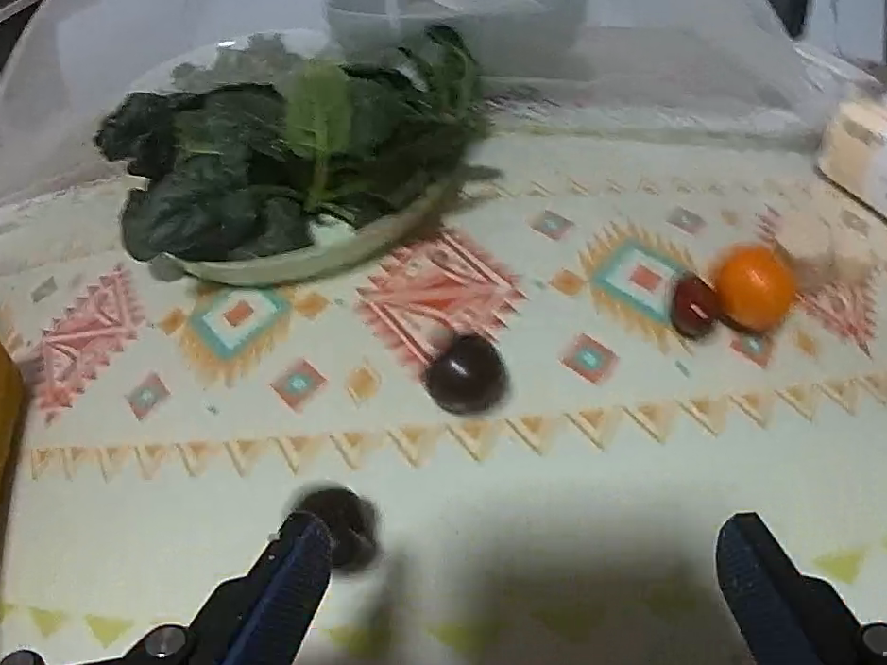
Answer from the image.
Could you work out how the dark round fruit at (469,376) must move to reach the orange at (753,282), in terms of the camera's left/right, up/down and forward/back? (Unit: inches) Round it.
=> right 4in, then up 1in, then forward 1in
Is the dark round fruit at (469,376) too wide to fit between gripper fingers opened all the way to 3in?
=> no
